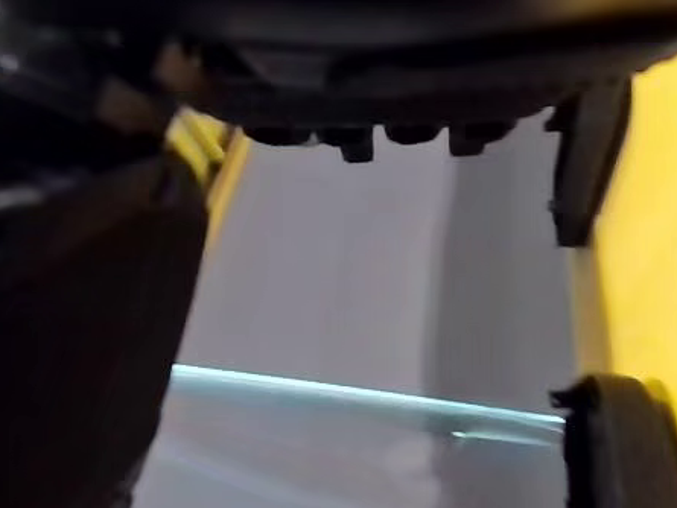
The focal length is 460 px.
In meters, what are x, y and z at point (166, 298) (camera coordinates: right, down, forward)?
(-0.024, 0.006, 0.064)

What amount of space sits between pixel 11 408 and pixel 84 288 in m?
0.01

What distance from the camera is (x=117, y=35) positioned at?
0.165 feet

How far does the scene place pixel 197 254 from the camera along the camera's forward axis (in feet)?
0.22

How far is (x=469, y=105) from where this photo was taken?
0.06 metres

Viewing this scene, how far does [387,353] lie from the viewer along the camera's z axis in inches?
32.24

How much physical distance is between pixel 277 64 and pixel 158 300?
0.04 m

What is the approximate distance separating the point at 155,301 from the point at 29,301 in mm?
17

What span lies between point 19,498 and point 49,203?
36 millimetres

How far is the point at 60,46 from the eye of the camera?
0.168 ft

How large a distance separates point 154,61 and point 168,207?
0.02 m

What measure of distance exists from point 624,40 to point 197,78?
0.164 ft

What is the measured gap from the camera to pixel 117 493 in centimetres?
7.2

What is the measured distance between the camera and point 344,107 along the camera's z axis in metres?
0.06

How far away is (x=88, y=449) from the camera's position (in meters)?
0.06

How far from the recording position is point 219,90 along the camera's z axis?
59mm

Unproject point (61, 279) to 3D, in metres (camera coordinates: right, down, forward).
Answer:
(-0.030, 0.003, 0.050)

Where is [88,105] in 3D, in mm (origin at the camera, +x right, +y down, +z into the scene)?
(-29, -17, 53)
